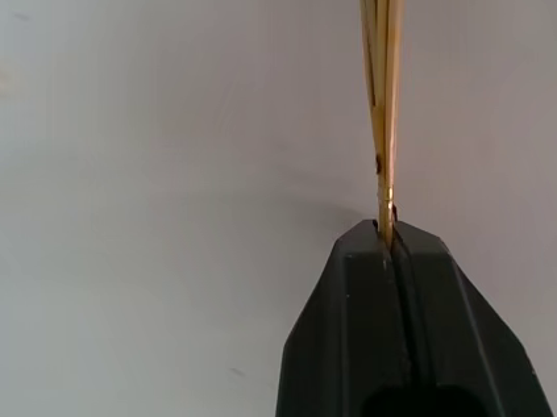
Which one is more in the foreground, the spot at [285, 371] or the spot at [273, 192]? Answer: The spot at [285, 371]
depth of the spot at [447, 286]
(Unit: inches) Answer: 2.8 inches
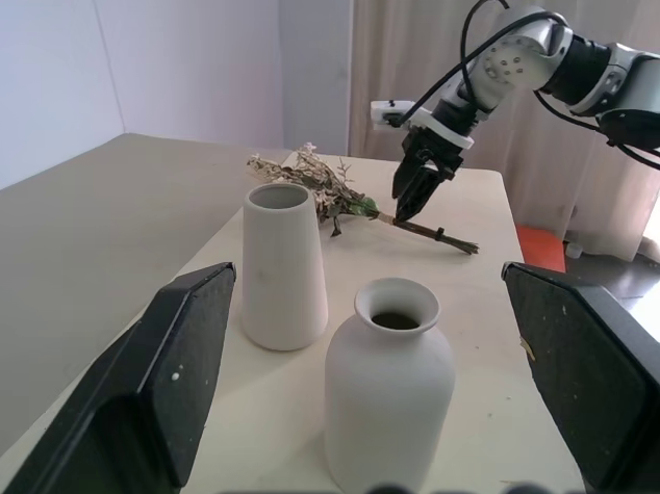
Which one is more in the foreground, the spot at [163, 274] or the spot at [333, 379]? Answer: The spot at [333, 379]
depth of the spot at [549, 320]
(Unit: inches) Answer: 3.3 inches
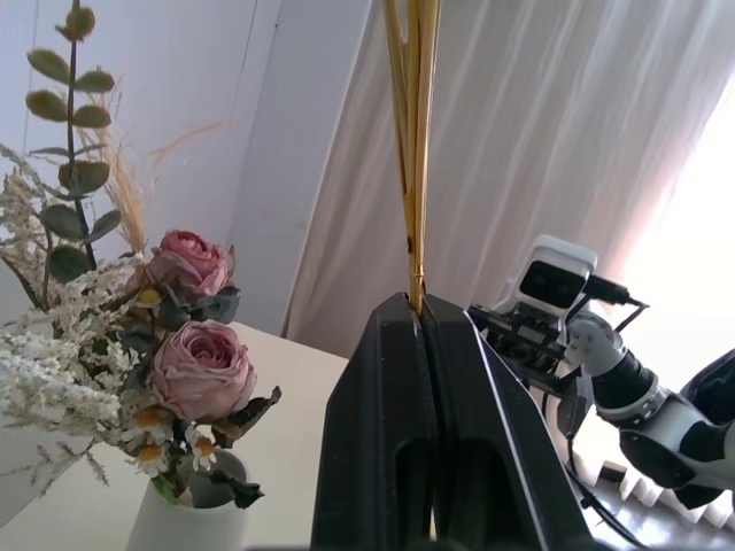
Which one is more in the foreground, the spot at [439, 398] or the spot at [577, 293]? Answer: The spot at [439, 398]
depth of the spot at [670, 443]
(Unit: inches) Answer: 15.3 inches
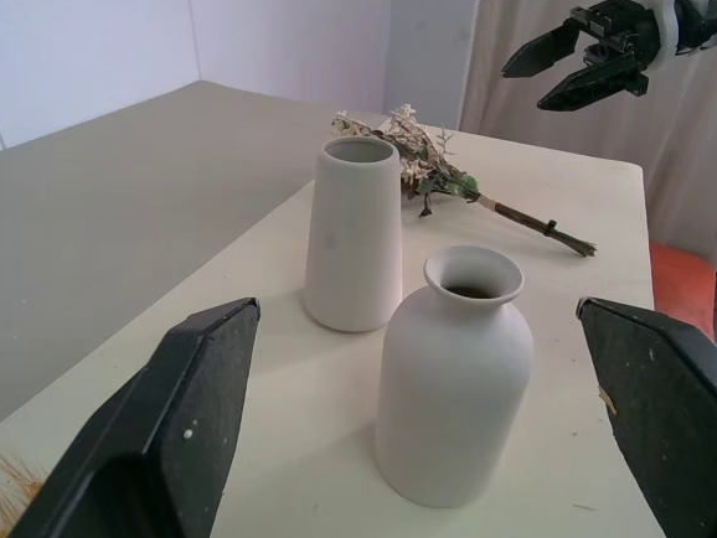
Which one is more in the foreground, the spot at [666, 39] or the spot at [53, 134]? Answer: The spot at [666, 39]
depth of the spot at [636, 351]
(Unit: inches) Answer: 3.2 inches
